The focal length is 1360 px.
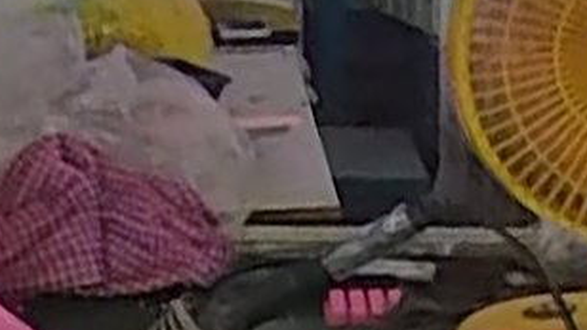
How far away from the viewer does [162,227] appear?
1007 mm

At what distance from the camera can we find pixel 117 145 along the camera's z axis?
1.130 m

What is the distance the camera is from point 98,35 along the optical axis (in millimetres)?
1556

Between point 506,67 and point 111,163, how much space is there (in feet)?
1.425

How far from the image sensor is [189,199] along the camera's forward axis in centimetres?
104.5

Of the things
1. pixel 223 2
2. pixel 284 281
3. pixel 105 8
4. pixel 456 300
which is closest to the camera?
pixel 284 281

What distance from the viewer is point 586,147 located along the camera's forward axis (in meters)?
0.757

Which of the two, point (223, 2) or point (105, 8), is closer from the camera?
point (105, 8)

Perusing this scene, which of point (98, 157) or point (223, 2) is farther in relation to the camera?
point (223, 2)

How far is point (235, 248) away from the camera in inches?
40.82

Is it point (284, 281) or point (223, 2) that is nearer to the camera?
point (284, 281)

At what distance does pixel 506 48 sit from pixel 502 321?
0.774 feet

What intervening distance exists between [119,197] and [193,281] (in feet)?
0.286

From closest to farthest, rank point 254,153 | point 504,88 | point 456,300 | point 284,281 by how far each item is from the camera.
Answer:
point 284,281, point 504,88, point 456,300, point 254,153

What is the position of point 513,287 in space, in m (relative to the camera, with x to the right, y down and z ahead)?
(0.160, 0.089, 0.987)

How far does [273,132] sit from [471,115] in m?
0.577

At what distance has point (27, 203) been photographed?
3.347 ft

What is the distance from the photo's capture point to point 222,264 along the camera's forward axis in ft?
3.356

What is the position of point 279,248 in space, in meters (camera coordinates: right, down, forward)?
(-0.011, 0.067, 1.088)

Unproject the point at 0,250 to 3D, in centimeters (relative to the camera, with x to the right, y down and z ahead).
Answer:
(-21.1, 6.2, 100.1)

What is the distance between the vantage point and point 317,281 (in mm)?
648

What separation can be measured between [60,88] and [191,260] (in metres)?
0.311

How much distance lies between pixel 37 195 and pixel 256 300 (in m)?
0.430
